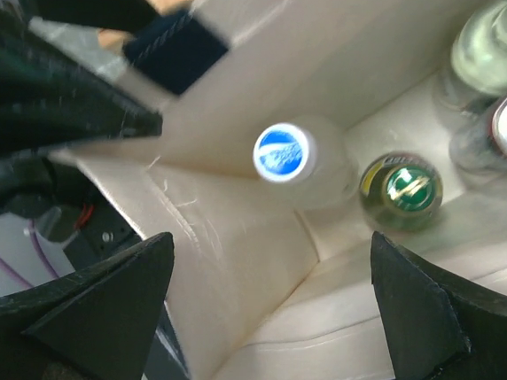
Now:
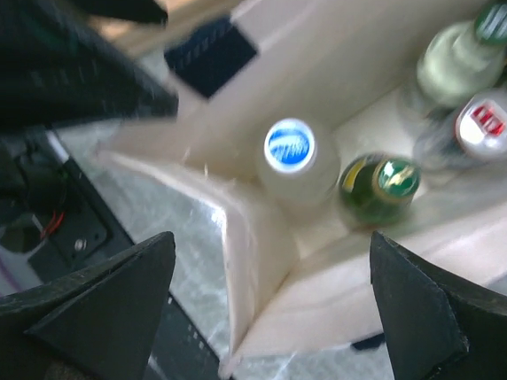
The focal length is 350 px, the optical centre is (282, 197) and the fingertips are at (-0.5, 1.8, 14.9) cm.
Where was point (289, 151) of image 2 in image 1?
[279, 160]
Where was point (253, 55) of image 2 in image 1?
[226, 50]
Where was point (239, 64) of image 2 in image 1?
[211, 59]
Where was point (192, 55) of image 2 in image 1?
[150, 49]
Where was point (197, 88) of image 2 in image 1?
[163, 85]
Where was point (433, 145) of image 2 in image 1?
[470, 142]
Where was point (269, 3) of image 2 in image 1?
out of view
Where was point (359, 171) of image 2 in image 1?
[376, 174]
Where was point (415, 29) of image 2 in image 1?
[447, 7]
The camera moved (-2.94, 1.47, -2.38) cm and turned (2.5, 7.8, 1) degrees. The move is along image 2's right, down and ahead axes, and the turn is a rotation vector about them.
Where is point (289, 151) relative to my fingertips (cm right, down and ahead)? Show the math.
In image 1: (279, 160)
Lens distortion: small
With the camera's turn undone = (279, 160) rotated by (-2.5, -7.8, -1) degrees = (231, 176)
Disparity in x = 231 - 289 = -58 px
Pixels from centre = 231 - 282 = -51 px
Depth = (focal length · move right - pixels from centre · move ahead) / disparity = (350 · (-2.94) - (-51) · (-2.38)) / (-58) = (-1029 - 121.38) / (-58) = -1150.38 / (-58) = 19.8 cm
Right of the camera = (x - centre x) · depth / focal length = (289 - 282) · 19.8 / 350 = 0.4 cm
Down from the camera = (y - centre y) · depth / focal length = (151 - 197) · 19.8 / 350 = -2.6 cm
Offset = (right, down, depth) - fingertips = (0.4, -2.6, 19.8) - (-0.5, 1.8, 14.9) = (0.9, -4.4, 4.9) cm
Is that point where the fingertips would close? no
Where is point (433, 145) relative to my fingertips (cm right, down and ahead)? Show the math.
In image 1: (470, 142)
Lens distortion: small
With the camera's turn undone = (470, 142) rotated by (-2.5, -7.8, -1) degrees = (411, 158)
Disparity in x = 411 - 433 = -22 px
Pixels from centre = 411 - 282 = 129 px
Depth = (focal length · move right - pixels from centre · move ahead) / disparity = (350 · (-2.94) - 129 · (-2.38)) / (-22) = (-1029 - (-307.02)) / (-22) = -721.98 / (-22) = 32.8 cm
Right of the camera ≈ 14.4 cm
Down from the camera ≈ -4.9 cm
Offset = (right, down, depth) - fingertips = (14.4, -4.9, 32.8) - (-0.5, 1.8, 14.9) = (14.9, -6.7, 17.9) cm
Is that point where the fingertips would close? no
